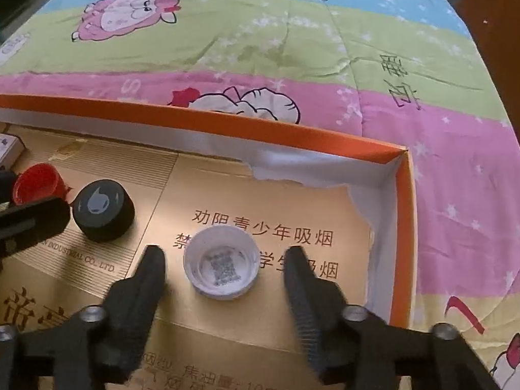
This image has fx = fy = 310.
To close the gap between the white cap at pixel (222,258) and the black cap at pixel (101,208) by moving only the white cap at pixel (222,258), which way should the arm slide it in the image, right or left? left
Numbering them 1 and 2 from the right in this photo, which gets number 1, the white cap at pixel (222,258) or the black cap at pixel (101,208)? the white cap
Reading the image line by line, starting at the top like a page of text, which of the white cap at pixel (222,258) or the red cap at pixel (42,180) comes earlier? the red cap
